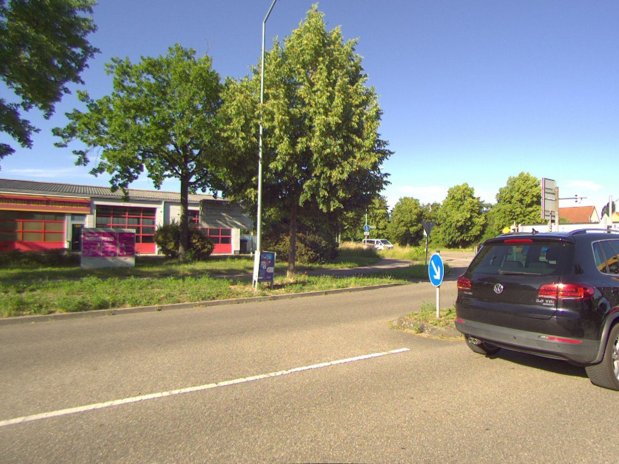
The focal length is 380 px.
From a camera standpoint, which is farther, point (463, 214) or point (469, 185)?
point (469, 185)

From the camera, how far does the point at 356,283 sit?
13.8 m

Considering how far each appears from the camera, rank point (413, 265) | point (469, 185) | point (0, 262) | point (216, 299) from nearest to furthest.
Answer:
point (216, 299)
point (0, 262)
point (413, 265)
point (469, 185)

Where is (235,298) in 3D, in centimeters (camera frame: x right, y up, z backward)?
(-200, -174, -1051)

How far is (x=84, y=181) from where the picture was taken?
3419 cm

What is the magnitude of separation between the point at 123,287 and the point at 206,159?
478cm

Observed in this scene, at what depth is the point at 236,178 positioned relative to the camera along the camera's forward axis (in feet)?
41.2

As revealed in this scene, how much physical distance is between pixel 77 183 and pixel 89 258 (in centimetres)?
1949

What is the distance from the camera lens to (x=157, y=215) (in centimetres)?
2988

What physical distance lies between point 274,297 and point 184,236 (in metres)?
10.4

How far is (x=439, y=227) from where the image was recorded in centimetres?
6960

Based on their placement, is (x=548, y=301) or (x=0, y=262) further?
(x=0, y=262)

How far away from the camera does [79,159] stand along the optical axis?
17.0m

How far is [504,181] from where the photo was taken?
62.0 meters

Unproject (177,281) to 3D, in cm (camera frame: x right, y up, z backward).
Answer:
(-390, -140, -1151)

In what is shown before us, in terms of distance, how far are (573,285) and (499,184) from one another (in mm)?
64578

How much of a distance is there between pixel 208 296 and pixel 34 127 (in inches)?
238

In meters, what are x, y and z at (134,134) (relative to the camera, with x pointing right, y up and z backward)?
(-7.64, 4.09, -17.11)

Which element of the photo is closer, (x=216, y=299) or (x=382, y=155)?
(x=216, y=299)

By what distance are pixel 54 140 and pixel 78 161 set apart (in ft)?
4.94

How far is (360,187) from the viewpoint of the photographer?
13393 millimetres

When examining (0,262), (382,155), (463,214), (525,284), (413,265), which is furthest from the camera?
(463,214)

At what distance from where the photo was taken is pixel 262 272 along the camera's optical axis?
11.8m
